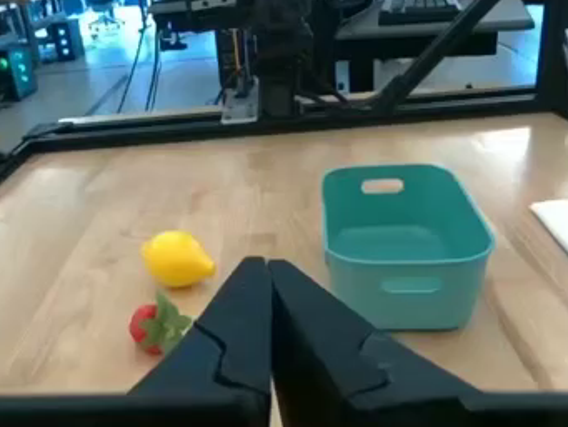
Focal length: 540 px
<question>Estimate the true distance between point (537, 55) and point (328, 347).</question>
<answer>77.3 cm</answer>
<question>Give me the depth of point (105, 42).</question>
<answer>480.7 cm</answer>
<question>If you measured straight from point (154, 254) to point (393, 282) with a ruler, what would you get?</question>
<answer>18.0 cm</answer>
